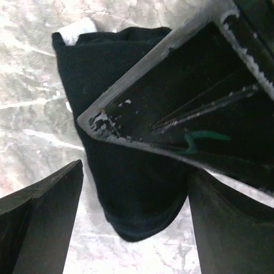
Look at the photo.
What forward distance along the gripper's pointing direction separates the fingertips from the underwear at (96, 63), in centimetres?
0.9 cm
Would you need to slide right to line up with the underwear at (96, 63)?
no
